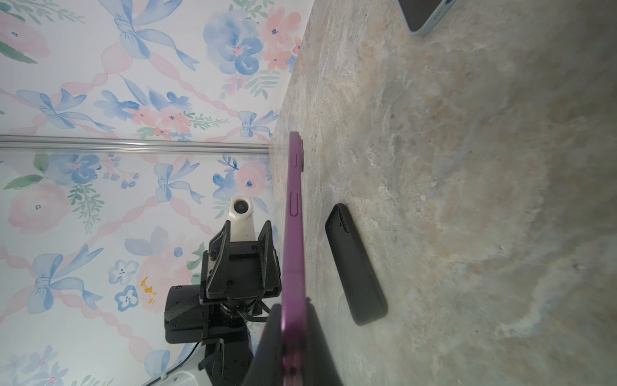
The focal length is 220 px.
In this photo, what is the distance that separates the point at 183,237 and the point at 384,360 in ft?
2.19

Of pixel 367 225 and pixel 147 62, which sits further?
pixel 147 62

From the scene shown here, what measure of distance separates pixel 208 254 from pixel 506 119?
30.9 cm

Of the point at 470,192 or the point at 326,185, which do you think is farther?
the point at 326,185

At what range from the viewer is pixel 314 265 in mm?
452

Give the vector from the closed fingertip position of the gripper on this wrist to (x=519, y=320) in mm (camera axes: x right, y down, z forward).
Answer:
(145, 24, 42)

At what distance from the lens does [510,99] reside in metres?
0.14

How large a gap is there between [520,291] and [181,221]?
80.2cm

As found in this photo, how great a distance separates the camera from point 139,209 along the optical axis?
2.361 feet

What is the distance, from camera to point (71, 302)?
1.909ft

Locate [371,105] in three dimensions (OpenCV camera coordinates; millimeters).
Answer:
(97, -102, 267)

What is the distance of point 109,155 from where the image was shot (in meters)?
0.76

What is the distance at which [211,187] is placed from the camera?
81.6 centimetres

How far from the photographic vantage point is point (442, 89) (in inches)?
7.09

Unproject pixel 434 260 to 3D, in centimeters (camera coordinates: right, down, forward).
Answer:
(12.6, 5.5, 19.1)

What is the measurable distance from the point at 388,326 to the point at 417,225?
121 mm

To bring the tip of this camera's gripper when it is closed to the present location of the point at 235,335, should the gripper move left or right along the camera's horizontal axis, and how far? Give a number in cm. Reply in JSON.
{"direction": "left", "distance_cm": 8.2}

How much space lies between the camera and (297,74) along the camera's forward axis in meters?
0.53

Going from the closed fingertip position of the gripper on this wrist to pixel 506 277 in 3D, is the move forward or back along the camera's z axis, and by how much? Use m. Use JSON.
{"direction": "forward", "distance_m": 0.048}

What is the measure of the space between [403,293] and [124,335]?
73.1 cm

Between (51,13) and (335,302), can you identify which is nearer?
(335,302)

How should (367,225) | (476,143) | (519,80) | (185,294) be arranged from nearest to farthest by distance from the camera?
(519,80), (476,143), (367,225), (185,294)

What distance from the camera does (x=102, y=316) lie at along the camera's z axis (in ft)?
1.94

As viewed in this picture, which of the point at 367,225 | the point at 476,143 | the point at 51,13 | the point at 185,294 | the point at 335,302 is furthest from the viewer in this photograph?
the point at 51,13

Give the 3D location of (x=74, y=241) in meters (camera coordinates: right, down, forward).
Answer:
(-0.640, 0.130, 0.635)

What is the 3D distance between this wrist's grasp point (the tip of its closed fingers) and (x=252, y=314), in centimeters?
24.3

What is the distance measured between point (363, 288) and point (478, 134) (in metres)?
0.20
